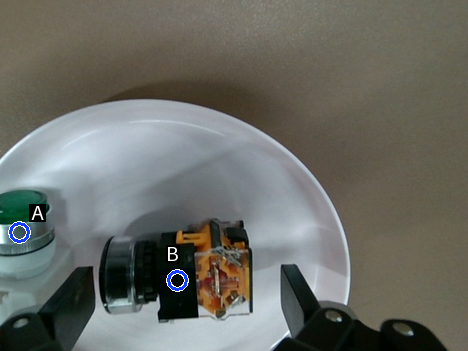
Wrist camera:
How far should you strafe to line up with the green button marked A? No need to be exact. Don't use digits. left: seven centimetres
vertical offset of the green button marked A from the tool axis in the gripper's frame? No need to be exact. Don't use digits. up: three centimetres
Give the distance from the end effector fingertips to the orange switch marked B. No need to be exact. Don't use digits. two centimetres
